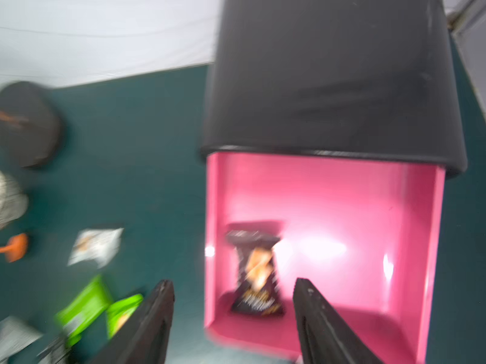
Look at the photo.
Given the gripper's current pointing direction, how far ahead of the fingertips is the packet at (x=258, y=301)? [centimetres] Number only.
6.2

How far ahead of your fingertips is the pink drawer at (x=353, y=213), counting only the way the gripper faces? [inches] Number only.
3.8

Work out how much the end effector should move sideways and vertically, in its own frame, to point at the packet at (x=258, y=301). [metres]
right: 0.028; down: 0.096

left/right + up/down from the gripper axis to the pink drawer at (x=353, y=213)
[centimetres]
right: 11.6; down: 2.5

